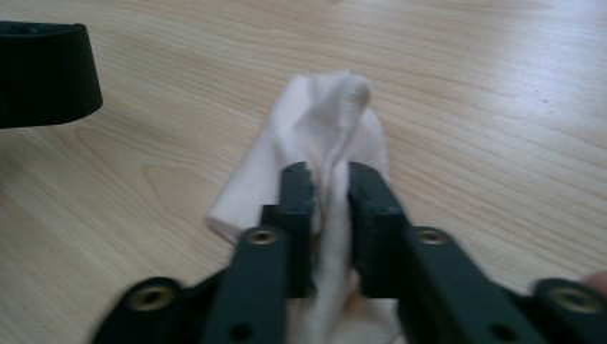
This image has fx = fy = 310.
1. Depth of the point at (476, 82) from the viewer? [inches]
6.7
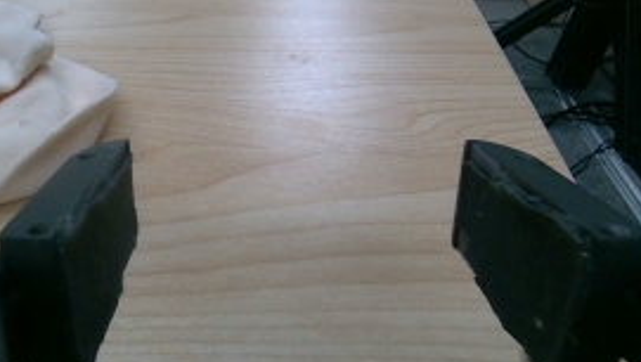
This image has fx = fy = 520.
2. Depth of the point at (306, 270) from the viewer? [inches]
6.0
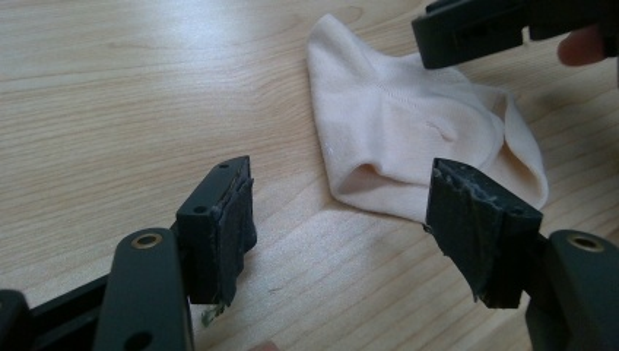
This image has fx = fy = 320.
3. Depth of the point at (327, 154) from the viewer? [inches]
5.1
